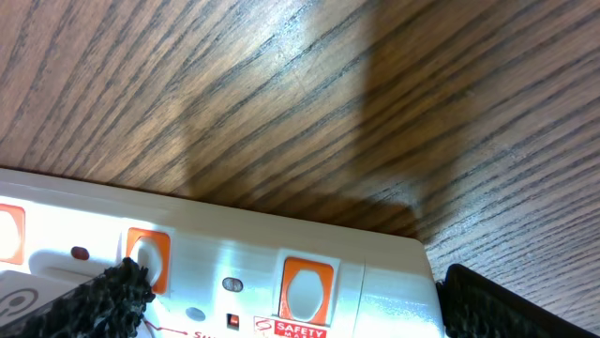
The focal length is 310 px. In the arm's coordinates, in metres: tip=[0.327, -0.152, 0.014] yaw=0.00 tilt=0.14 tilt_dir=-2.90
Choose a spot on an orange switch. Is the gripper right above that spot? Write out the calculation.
Orange switch: pixel (307, 287)
Going straight down, the gripper lands at: (296, 279)
Gap right in the picture ≈ 0.004 m
Gap up in the picture ≈ 0.001 m
Picture right, in the arm's axes = (cos(yaw), sin(yaw)) = (cos(0.00), sin(0.00)) = (1.000, 0.000)
Picture up, in the arm's axes = (-sin(yaw), cos(yaw)) = (0.000, 1.000)
Move = gap right · picture right + gap up · picture up = 0.004 · (1.000, 0.000) + 0.001 · (0.000, 1.000) = (0.004, 0.001) m
Goal = tip + move = (0.327, -0.152) + (0.004, 0.001) = (0.331, -0.151) m
Length of the move = √(0.004² + 0.001²) = 0.004 m
Lined up (within 0.02 m)? 0.004 < 0.02, so yes
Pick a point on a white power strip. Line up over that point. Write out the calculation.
White power strip: pixel (217, 249)
Going straight down, the gripper lands at: (296, 279)
Gap right in the picture ≈ -0.024 m
Gap up in the picture ≈ 0.010 m
Picture right, in the arm's axes = (cos(yaw), sin(yaw)) = (cos(0.00), sin(0.00)) = (1.000, 0.000)
Picture up, in the arm's axes = (-sin(yaw), cos(yaw)) = (0.000, 1.000)
Move = gap right · picture right + gap up · picture up = -0.024 · (1.000, 0.000) + 0.010 · (0.000, 1.000) = (-0.024, 0.010) m
Goal = tip + move = (0.327, -0.152) + (-0.024, 0.010) = (0.303, -0.142) m
Length of the move = √((-0.024)² + 0.010²) = 0.026 m
Already lined up (within 0.02 m)? 0.026 ≥ 0.02, so no
